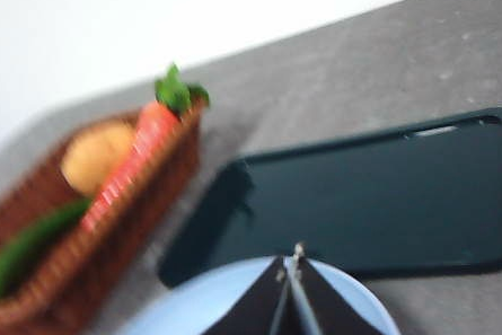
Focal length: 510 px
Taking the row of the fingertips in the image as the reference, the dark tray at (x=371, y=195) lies above it.
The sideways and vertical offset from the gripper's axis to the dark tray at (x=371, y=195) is 5.8 centimetres to the right and 7.6 centimetres down.
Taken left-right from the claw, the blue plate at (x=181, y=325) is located 7.0 centimetres to the left.
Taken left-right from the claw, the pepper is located 23.1 centimetres to the left.
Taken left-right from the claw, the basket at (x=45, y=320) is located 16.0 centimetres to the left.
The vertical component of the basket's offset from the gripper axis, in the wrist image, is 14.1 centimetres down.
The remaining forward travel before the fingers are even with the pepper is 28.4 centimetres.
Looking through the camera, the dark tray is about 36.3 centimetres away.
